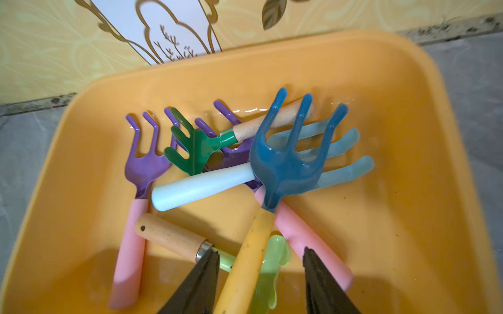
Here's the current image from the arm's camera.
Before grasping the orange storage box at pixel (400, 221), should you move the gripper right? Yes
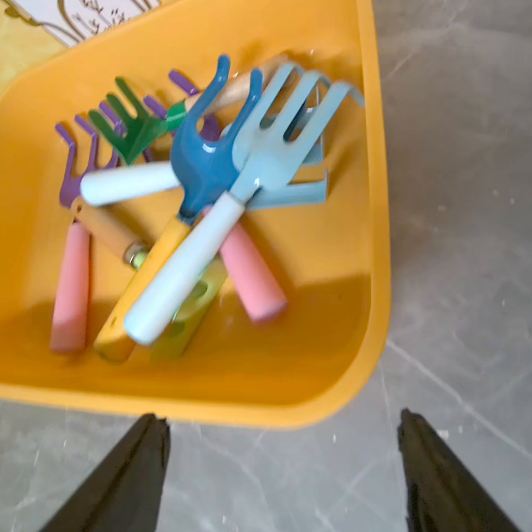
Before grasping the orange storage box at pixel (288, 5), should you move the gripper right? Yes
